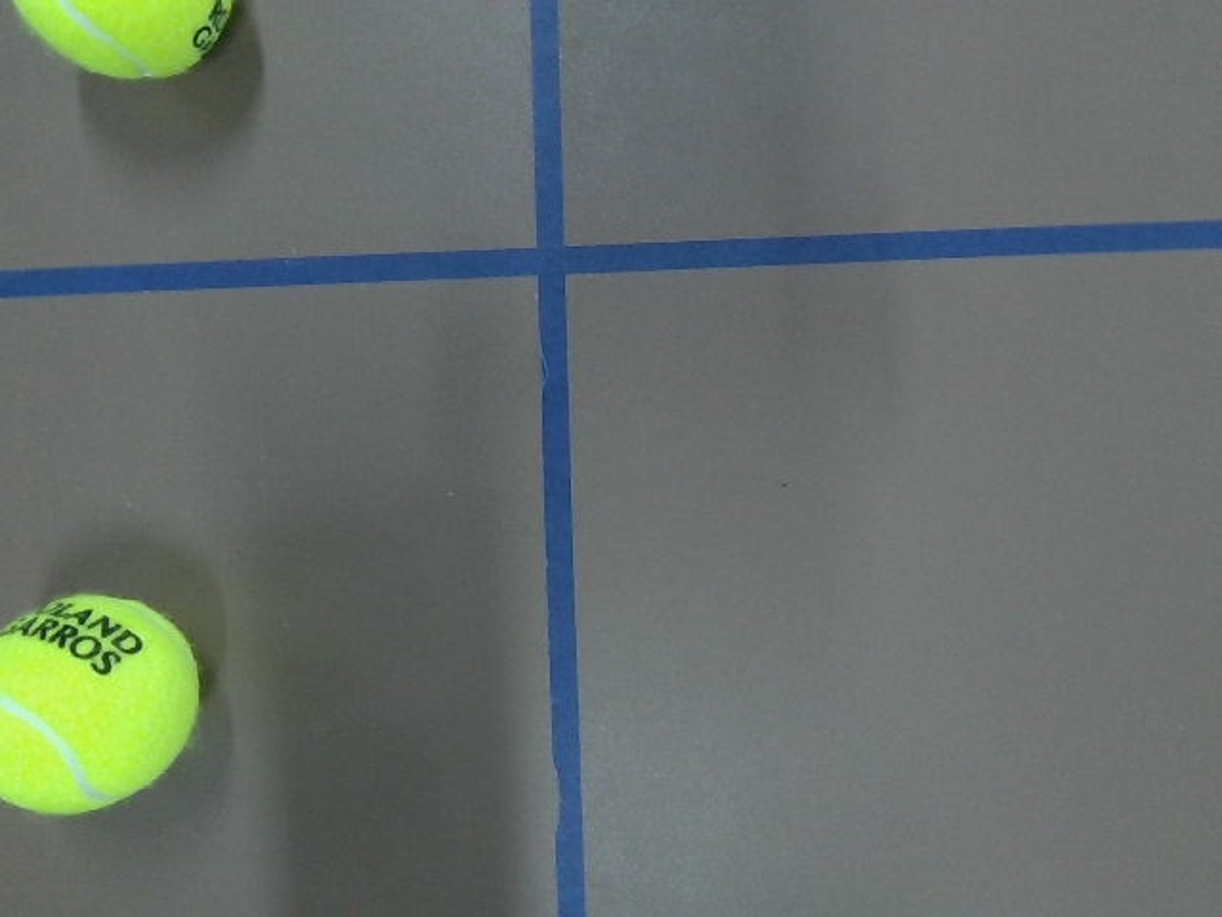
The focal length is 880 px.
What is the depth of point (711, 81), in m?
0.318
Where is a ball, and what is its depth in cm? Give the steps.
Pixel: (100, 677)
Endpoints: (99, 597), (99, 807)
Span in the image = 807 - 597 = 210 px
Actual span ≈ 6.5 cm
Depth = focal length × actual span / span in the image = 880 × 6.5 / 210 = 27.2 cm
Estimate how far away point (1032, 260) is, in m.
0.317
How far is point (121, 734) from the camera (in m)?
0.267
